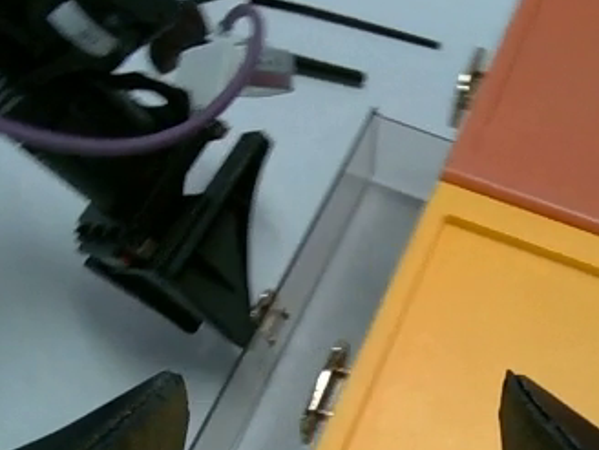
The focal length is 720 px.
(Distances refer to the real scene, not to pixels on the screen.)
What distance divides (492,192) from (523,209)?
0.044 ft

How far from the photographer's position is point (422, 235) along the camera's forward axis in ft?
0.83

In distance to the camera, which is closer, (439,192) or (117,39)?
(439,192)

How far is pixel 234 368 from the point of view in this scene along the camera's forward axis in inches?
18.44

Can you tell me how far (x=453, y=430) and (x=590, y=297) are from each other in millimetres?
70

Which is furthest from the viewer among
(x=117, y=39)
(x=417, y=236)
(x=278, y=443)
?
(x=278, y=443)

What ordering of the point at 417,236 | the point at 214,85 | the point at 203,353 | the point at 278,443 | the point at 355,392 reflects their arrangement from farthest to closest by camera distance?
the point at 203,353, the point at 278,443, the point at 214,85, the point at 417,236, the point at 355,392

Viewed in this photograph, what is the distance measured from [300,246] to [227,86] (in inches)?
5.90

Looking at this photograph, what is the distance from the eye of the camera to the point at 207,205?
38.5 cm

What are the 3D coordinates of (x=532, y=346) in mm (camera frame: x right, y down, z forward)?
(76, 40, 226)

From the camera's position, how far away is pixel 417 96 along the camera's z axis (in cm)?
60.9

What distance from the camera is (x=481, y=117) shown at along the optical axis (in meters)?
0.28

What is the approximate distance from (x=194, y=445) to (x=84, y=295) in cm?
13.7

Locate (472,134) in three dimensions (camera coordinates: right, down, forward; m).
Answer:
(0.067, -0.035, 0.277)

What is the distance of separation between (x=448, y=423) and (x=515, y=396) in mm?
86

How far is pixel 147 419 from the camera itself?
0.12 metres

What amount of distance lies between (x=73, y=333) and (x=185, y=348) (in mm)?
76

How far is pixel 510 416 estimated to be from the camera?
0.452 feet

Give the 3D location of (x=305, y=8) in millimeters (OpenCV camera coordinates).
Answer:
(8, -192, 670)

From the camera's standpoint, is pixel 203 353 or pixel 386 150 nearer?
pixel 203 353

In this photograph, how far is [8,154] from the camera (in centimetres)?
58.3

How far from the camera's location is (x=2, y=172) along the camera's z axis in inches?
22.56

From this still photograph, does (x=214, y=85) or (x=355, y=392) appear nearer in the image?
(x=355, y=392)
